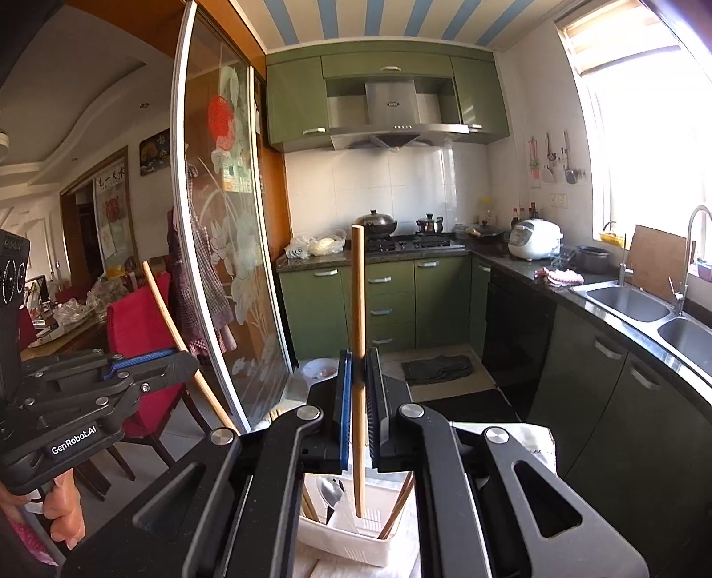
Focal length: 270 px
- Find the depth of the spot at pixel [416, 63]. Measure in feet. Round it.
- Looks like 5 feet.
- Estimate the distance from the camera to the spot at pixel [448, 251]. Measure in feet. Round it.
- The depth is 5 feet.
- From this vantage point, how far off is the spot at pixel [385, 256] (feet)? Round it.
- Maybe 6 feet.
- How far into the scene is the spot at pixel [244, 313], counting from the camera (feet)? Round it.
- That's 4 feet.
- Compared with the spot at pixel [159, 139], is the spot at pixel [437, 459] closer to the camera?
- yep
